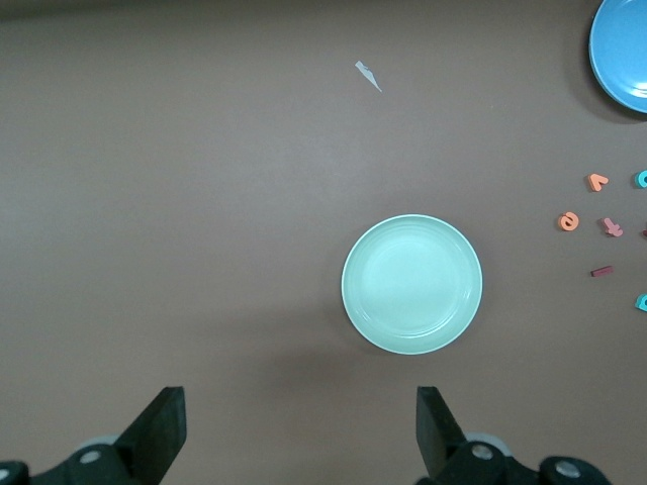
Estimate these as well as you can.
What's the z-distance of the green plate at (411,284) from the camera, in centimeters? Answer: The depth is 56.6 cm.
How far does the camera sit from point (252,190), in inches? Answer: Close to 22.1 in.
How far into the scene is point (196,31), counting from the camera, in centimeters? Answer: That's 54.9 cm.
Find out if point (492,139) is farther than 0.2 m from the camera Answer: Yep
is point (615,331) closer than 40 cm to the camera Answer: Nope
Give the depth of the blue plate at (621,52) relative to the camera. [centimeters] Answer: Roughly 54.3 cm.
